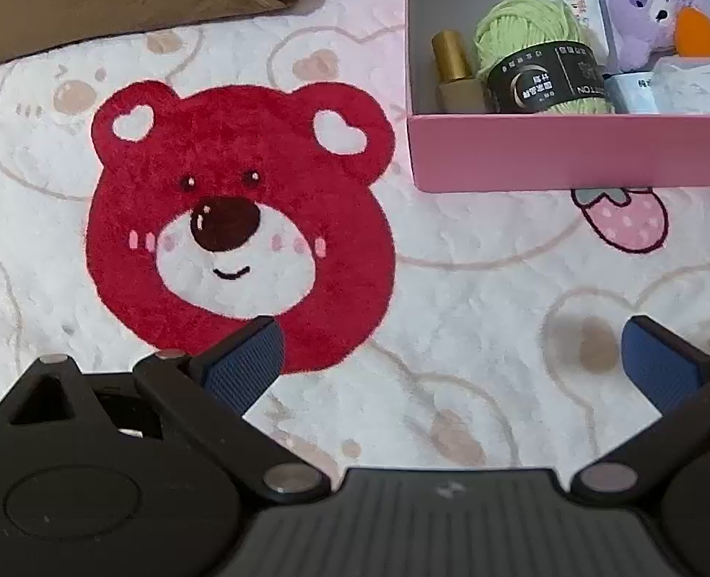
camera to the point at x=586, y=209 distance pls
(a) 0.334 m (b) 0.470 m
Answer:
(a) 0.334 m
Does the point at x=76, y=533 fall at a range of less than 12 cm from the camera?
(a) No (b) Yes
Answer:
(b) Yes
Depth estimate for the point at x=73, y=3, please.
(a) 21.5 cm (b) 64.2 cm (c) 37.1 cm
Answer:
(c) 37.1 cm
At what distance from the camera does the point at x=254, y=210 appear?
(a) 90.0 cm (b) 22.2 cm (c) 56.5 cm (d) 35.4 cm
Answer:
(d) 35.4 cm
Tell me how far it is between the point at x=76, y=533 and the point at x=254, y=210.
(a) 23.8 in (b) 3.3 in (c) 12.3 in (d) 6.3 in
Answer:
(c) 12.3 in
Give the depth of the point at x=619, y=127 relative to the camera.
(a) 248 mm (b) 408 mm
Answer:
(a) 248 mm
